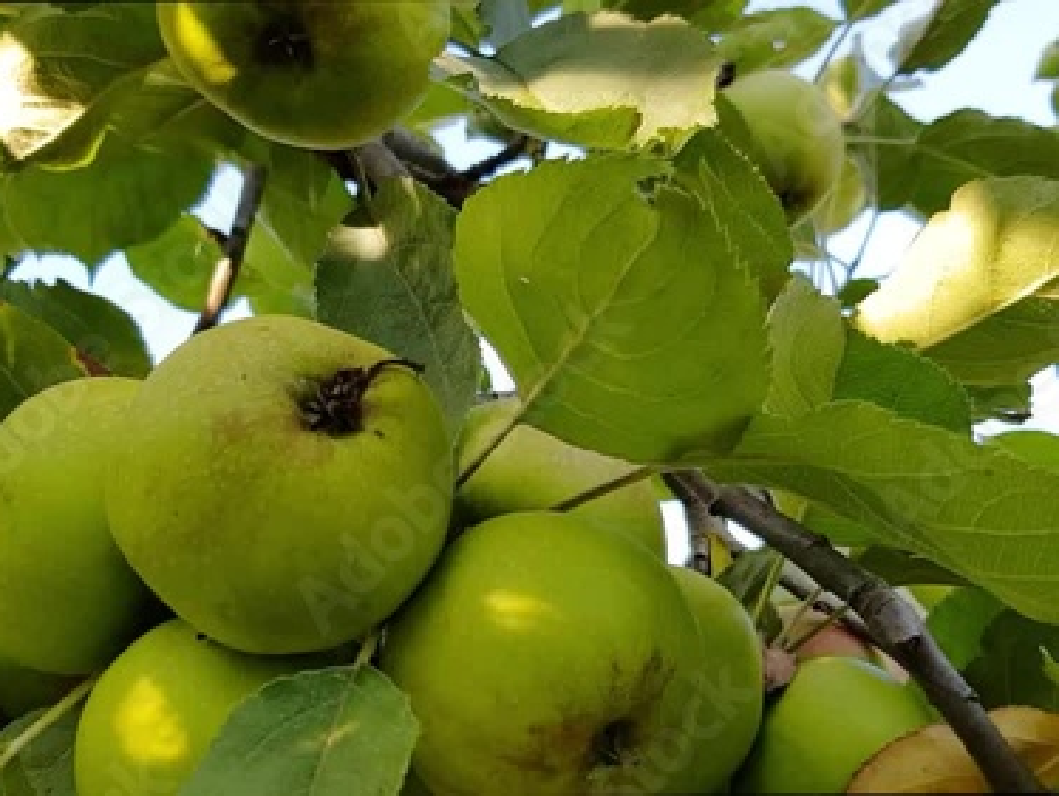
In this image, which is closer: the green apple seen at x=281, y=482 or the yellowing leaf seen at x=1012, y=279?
The green apple.

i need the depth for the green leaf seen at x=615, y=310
Approximately 49.7 cm.

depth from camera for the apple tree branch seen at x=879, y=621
Approximately 50.3 cm.

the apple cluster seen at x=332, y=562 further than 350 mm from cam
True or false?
True.

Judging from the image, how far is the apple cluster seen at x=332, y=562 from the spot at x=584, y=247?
Approximately 7.9 cm.

